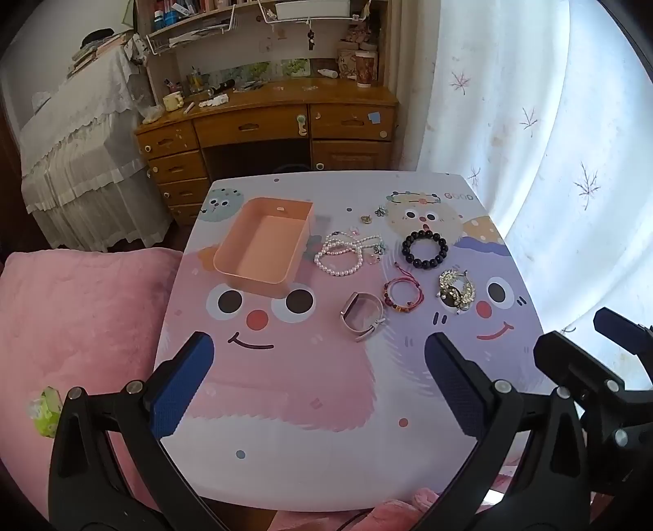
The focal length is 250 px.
distance from camera to point x=385, y=119 (meters)? Answer: In this image, the depth of point x=385, y=119 is roughly 0.877 m.
From the camera's point of view, is the watch at pixel x=361, y=316 or the empty orange box at pixel x=261, y=249 farther away? Answer: Of the empty orange box at pixel x=261, y=249 and the watch at pixel x=361, y=316, the more remote from the camera is the empty orange box.
need distance point x=188, y=204 to the empty orange box at pixel x=261, y=249
Report lengths in meters. Answer: In the real scene, point x=188, y=204 and the empty orange box at pixel x=261, y=249 are separated by 1.038 m, point to point.
Estimate the camera's range to the gold brooch at pixel x=456, y=290. Report lengths in meters. Answer: The gold brooch at pixel x=456, y=290 lies at roughly 0.385 m from the camera.
Estimate how far from the lens point x=460, y=311 is. Report lengths in meters. Answer: The distance between the lens and point x=460, y=311 is 0.362 m.
Tell me the distance from the viewpoint to the table at pixel x=285, y=461. Report lengths in meters. Answer: The distance from the camera to the table at pixel x=285, y=461 is 0.240 m.
